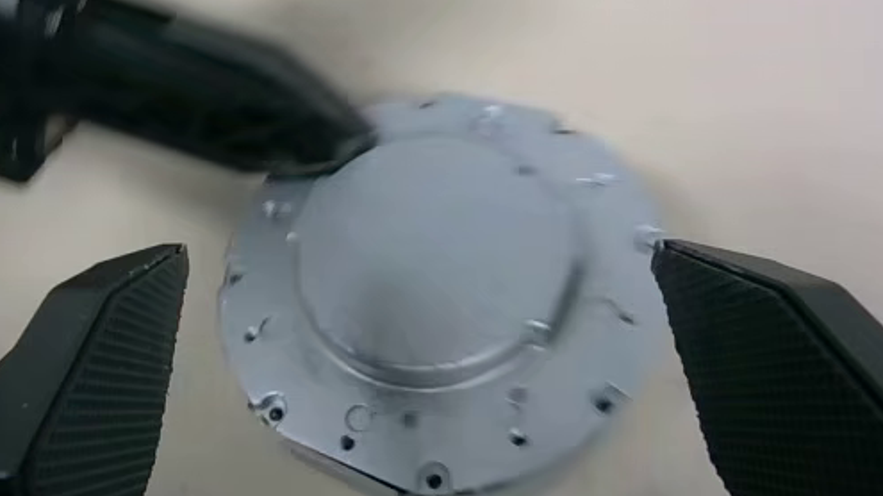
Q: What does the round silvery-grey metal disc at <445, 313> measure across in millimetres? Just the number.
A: 87
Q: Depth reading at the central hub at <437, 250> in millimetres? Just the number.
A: 145
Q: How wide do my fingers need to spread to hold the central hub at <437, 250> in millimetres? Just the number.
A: 57
